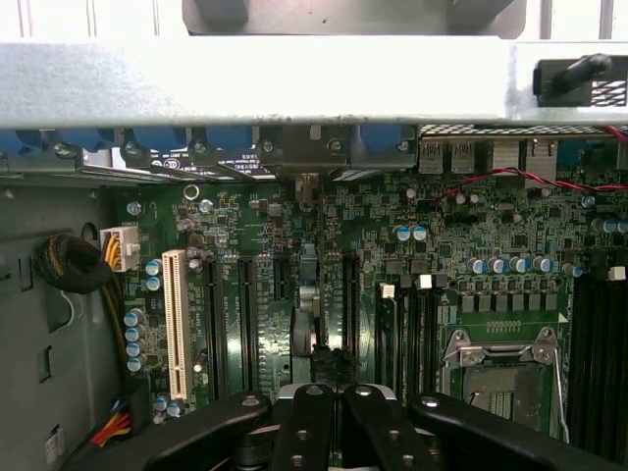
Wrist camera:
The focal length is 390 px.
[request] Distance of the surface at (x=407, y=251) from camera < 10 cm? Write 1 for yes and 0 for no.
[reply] 0
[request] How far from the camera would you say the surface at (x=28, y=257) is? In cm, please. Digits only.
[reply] 16.3
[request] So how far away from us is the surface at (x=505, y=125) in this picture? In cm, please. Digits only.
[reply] 8.0
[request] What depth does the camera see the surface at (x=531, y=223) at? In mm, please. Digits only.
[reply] 232
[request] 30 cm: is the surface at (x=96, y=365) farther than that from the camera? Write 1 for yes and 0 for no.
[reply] 0
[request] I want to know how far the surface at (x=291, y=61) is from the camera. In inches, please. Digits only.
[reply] 2.9
